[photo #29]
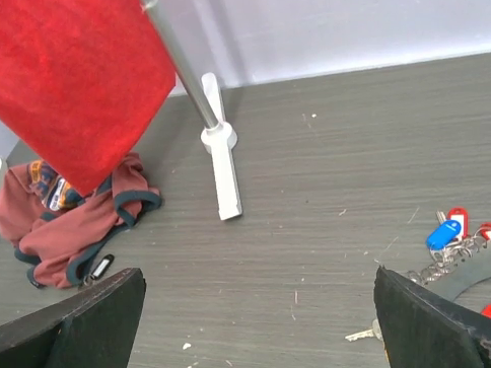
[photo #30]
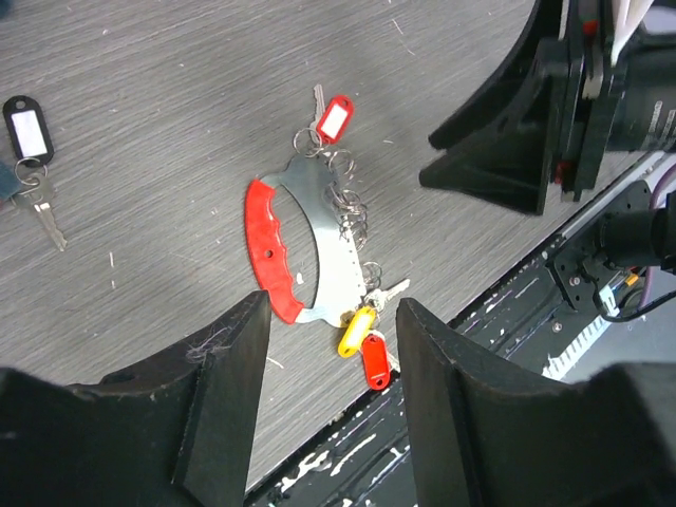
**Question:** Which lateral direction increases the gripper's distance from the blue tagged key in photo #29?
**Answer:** Left

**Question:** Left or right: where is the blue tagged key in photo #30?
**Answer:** Left

